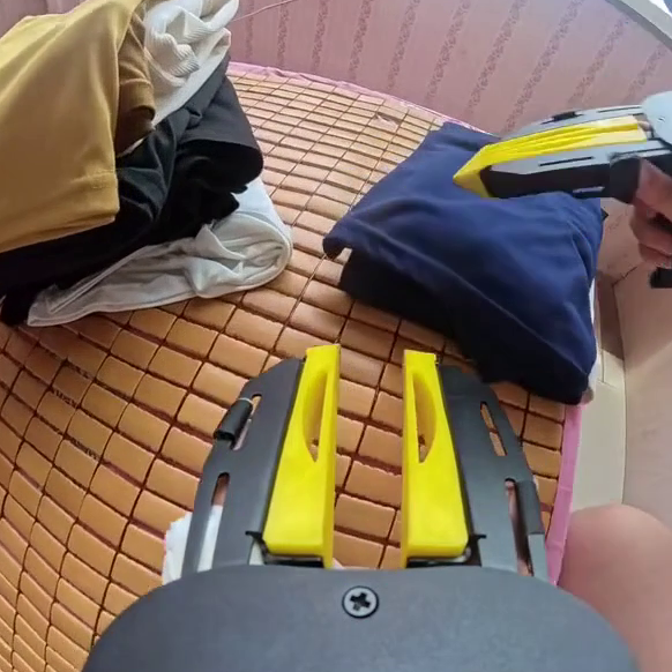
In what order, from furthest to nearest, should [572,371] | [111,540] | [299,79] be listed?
1. [299,79]
2. [572,371]
3. [111,540]

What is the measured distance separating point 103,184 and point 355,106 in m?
0.373

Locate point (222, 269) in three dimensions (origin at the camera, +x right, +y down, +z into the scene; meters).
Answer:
(-0.079, -0.045, 0.216)

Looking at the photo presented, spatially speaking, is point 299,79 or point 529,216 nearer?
point 529,216

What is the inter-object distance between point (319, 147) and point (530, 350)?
0.948 feet

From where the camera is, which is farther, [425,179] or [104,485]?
[425,179]

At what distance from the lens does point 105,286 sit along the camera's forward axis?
0.682 ft

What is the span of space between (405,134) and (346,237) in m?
0.244

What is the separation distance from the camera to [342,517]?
0.555ft

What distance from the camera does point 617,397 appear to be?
2.620ft

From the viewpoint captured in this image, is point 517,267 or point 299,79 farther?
point 299,79

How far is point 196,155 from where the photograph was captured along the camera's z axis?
0.585 feet

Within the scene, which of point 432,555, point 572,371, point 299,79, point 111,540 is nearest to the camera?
point 432,555

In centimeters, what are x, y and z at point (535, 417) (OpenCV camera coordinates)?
(14.5, 5.9, 20.6)

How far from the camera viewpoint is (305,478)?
0.073 m

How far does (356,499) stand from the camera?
17.4 cm

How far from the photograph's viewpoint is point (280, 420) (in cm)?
8.7

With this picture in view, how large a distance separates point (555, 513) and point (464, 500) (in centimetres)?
19.0

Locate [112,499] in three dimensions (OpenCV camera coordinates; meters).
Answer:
(-0.140, 0.096, 0.159)

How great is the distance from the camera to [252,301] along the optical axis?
225mm

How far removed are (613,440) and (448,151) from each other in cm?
100.1

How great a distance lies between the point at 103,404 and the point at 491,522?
22.7cm

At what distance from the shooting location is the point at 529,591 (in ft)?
0.131
